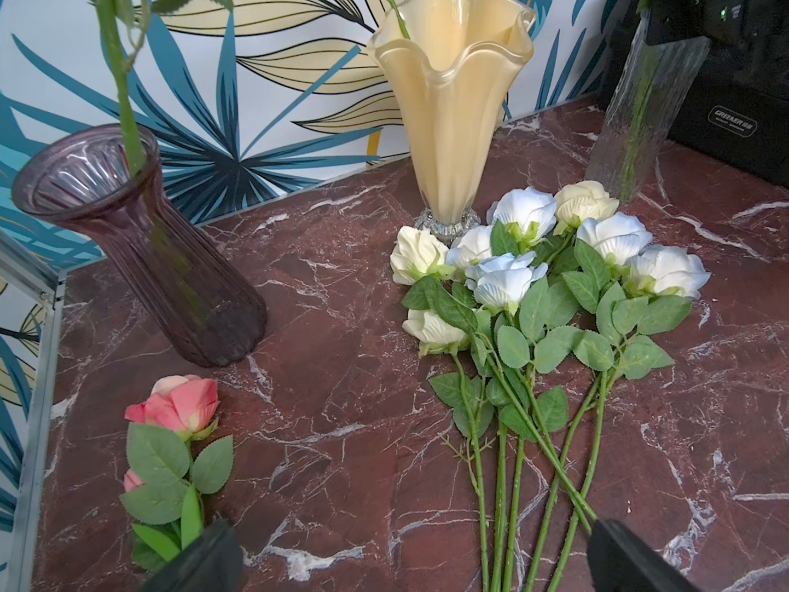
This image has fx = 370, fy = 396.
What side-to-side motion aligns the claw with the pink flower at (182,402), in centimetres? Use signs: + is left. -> 21.8
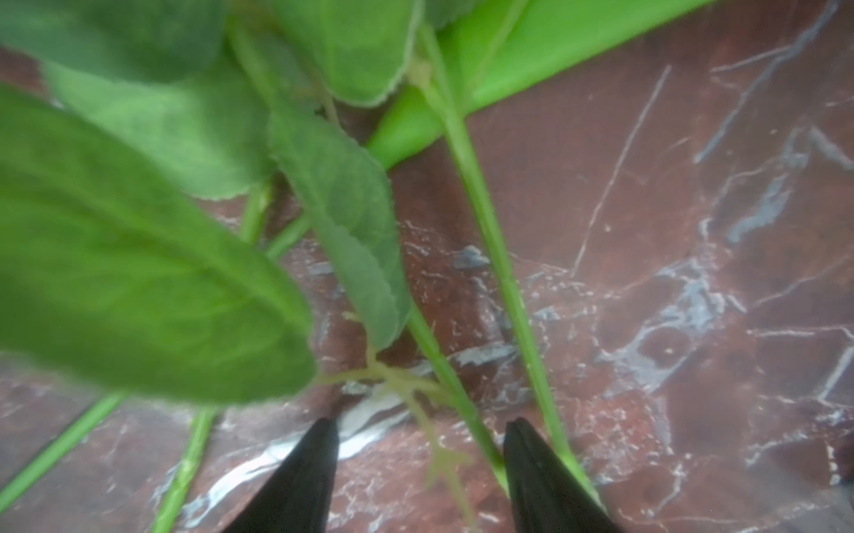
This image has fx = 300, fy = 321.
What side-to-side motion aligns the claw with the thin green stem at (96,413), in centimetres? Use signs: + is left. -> 9.8
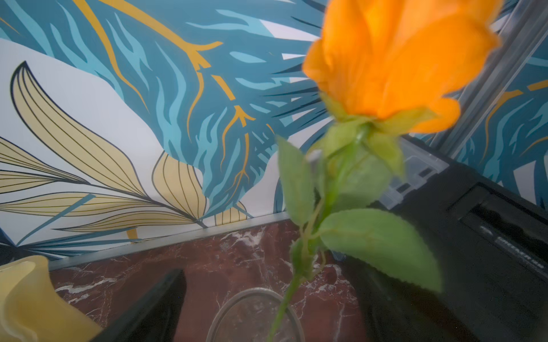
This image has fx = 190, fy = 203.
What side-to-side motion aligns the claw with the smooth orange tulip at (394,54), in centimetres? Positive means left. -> -4.7
